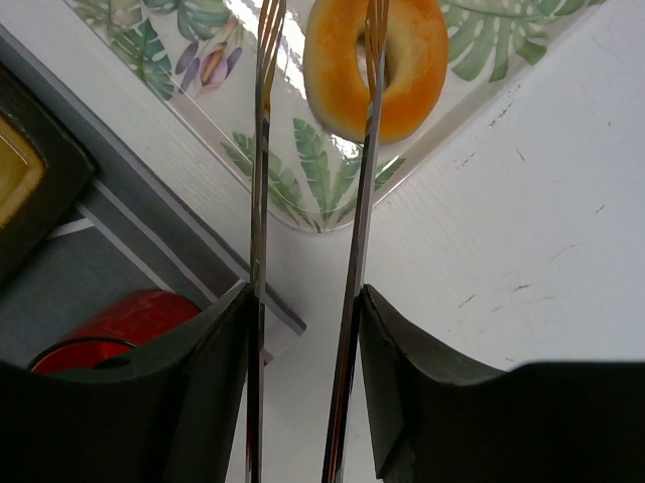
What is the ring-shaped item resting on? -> A tray with a leaf pattern
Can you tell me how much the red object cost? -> I can't tell the red object's price from a photo.
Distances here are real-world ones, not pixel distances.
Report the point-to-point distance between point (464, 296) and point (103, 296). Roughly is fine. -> 26 cm
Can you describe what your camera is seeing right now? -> My gripper is holding two metal utensils that look like forks above a white surface, with a bagel-like ring on a leaf-patterned tray, a grey striped cloth, a red object and part of a dark-rimmed dish with a yellow inside.
